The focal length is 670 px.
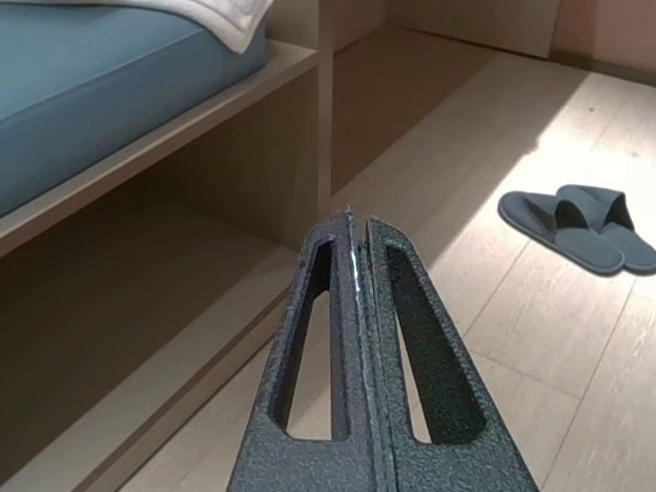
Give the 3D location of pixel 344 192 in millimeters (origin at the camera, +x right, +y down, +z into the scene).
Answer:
(34, -111, 1399)

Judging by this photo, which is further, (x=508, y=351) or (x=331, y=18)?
(x=508, y=351)

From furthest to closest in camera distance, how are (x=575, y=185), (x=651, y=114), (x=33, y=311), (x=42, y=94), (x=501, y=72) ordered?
(x=501, y=72), (x=651, y=114), (x=575, y=185), (x=33, y=311), (x=42, y=94)

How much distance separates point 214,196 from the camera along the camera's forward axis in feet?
3.83

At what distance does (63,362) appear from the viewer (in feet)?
2.99

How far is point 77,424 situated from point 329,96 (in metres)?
0.56

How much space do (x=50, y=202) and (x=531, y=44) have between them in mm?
1669

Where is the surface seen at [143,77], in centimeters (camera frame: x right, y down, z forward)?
(-19.0, -17.4, 68.0)

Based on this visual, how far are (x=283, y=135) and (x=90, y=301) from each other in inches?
15.33

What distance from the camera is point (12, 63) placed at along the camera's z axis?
0.62 meters

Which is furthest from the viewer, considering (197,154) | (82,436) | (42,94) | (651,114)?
(651,114)

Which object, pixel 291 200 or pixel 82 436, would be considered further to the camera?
pixel 291 200

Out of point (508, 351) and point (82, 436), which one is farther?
point (508, 351)

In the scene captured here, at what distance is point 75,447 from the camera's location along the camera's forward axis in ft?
2.64

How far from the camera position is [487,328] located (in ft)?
3.60

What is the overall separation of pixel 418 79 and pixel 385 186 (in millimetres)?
545

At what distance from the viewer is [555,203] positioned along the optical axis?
52.24 inches

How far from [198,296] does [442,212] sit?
0.56 metres

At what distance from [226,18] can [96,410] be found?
0.52 meters

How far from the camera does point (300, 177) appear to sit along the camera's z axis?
103.9 cm

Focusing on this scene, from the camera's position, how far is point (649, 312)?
3.727 feet

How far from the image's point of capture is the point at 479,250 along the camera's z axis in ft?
4.13

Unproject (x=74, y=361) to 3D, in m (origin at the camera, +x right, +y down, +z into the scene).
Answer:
(-0.355, 0.161, 0.911)
